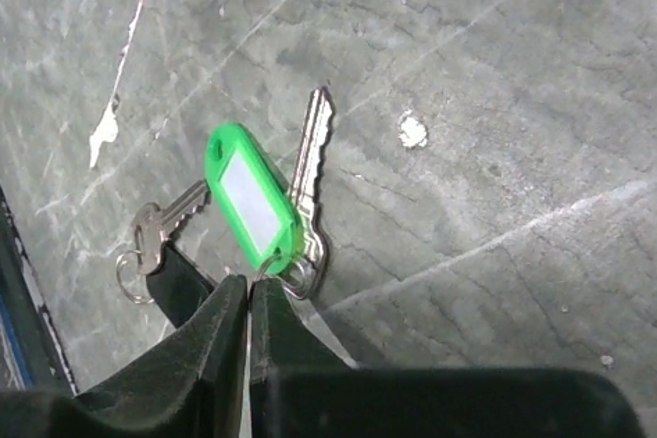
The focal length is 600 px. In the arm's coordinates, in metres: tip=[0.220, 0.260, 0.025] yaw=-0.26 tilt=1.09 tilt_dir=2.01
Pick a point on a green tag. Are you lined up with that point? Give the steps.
Green tag: at (249, 195)
Where the gripper would land, going straight down: (298, 280)
Offset right in the picture ≈ -0.015 m
Offset up in the picture ≈ 0.022 m
Picture right, in the arm's axes = (cos(yaw), sin(yaw)) = (cos(-0.26), sin(-0.26)) = (0.966, -0.257)
Picture up, in the arm's axes = (-sin(yaw), cos(yaw)) = (0.257, 0.966)
Move = offset right × picture right + offset up × picture up = -0.015 × (0.966, -0.257) + 0.022 × (0.257, 0.966) = (-0.009, 0.025) m
Goal = tip + move = (0.220, 0.260) + (-0.009, 0.025) = (0.211, 0.285) m
Distance to move = √((-0.009)² + 0.025²) = 0.027 m
Lined up (within 0.02 m)? 0.027 ≥ 0.02, so no
